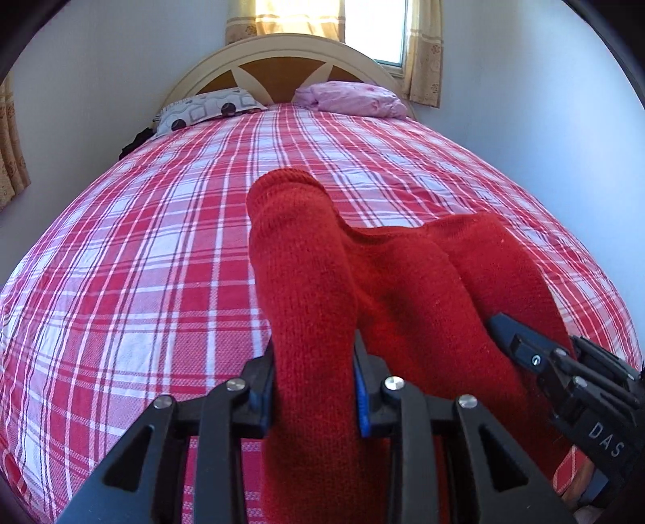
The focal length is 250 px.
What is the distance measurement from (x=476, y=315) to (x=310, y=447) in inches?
4.36

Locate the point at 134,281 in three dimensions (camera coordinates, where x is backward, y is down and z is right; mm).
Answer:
(-246, 7, -224)

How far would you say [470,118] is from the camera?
1461 millimetres

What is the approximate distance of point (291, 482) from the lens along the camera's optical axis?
6.7 cm

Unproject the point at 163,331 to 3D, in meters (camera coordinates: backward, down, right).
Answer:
(-0.203, 0.054, -0.147)

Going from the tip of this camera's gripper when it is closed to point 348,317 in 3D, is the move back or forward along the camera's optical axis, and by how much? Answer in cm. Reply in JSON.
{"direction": "back", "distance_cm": 2.1}

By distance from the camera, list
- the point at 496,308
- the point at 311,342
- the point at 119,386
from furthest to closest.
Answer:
1. the point at 119,386
2. the point at 496,308
3. the point at 311,342

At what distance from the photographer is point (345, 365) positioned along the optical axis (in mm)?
94

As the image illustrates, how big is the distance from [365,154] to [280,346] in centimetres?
59.6

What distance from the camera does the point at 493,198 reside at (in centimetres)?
46.3

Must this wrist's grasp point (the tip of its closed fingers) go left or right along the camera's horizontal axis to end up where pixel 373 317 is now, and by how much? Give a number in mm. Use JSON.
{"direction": "right", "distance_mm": 34}

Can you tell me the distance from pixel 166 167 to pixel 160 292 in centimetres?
46.5

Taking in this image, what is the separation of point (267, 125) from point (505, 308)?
952 mm

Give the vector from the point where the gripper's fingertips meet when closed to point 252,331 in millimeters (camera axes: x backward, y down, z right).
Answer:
(-78, 15, -55)

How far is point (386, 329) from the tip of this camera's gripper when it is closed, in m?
0.04

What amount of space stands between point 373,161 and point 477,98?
185.6cm

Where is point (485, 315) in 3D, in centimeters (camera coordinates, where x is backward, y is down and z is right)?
(-11.9, 2.3, 10.1)

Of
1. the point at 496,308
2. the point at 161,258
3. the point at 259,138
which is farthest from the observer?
the point at 259,138

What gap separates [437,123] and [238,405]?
215.9cm

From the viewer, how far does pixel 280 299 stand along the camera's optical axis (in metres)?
0.11

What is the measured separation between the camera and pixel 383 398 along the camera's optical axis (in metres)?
0.08

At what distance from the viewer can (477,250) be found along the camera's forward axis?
14.7 centimetres

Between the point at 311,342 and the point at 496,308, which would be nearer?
the point at 311,342

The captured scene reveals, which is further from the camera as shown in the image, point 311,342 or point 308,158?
point 308,158

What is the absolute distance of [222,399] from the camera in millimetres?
69

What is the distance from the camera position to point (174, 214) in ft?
1.13

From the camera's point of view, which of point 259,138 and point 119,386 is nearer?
point 119,386
